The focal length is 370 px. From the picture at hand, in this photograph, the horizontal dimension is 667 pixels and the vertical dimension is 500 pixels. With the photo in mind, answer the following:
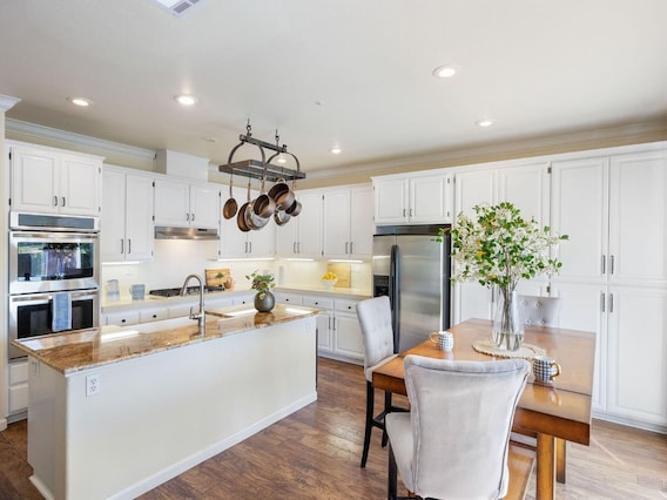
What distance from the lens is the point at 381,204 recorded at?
15.1ft

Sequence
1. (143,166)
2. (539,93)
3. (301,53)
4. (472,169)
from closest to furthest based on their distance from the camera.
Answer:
(301,53)
(539,93)
(472,169)
(143,166)

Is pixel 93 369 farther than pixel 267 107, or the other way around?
pixel 267 107

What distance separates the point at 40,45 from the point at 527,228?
3120 mm

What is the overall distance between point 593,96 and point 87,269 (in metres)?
4.69

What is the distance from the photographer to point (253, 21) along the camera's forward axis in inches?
77.2

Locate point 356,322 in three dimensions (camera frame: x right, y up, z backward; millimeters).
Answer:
(299, -948, -4834)

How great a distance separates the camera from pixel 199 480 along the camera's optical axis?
95.0 inches

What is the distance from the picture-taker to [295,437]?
299 centimetres

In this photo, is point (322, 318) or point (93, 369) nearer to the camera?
point (93, 369)

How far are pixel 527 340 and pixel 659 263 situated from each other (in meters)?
1.59

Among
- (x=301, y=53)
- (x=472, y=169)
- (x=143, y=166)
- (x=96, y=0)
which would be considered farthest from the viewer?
(x=143, y=166)

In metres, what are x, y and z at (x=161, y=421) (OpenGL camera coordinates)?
(-1.13, -1.13, -2.39)

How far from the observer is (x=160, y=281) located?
4.82 m

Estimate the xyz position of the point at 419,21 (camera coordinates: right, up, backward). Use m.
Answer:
(0.46, 1.21, -1.96)

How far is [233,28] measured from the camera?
6.63ft

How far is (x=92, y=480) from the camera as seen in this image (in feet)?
6.70

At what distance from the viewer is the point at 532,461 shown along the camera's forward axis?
91.4 inches

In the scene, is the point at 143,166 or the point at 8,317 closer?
the point at 8,317

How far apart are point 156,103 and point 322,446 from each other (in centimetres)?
311

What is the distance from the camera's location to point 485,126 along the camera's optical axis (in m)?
3.64

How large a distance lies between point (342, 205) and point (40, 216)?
342 centimetres

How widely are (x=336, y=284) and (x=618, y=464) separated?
374 cm
